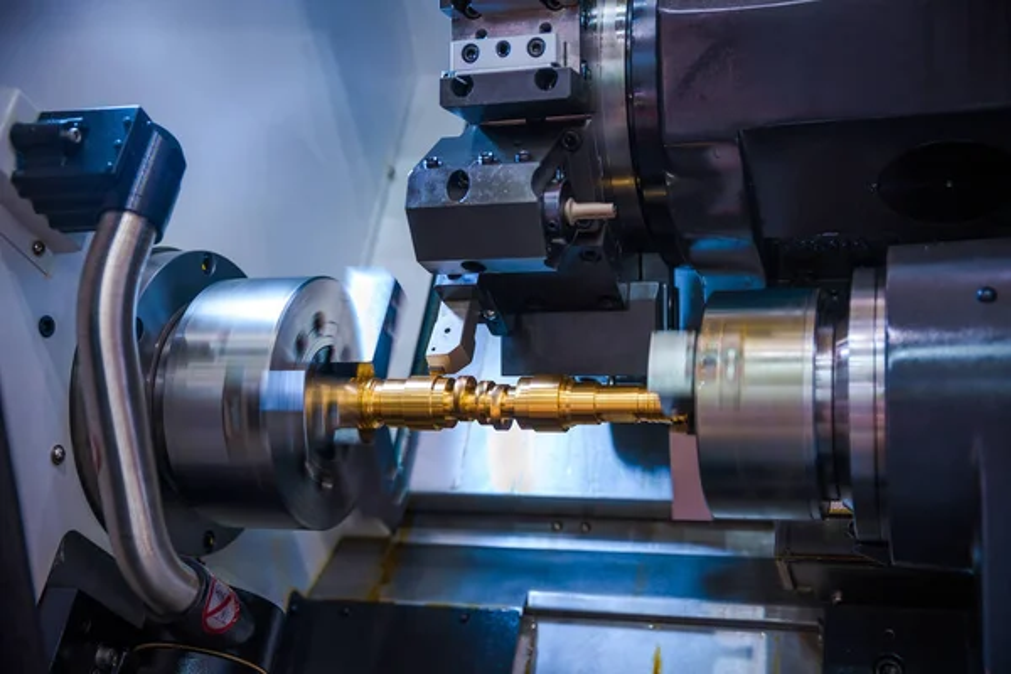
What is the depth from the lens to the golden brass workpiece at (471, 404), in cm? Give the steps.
Opposite edges: (306, 416), (685, 418)
True size parallel to the image plane ≈ 34.7 cm
Size in the image = √((685 − 306)² + (418 − 416)²) = 379 px
Focal length ≈ 1070 px
Depth = focal length × true size ÷ size in the image = 1070 × 34.7 ÷ 379 = 98.0 cm
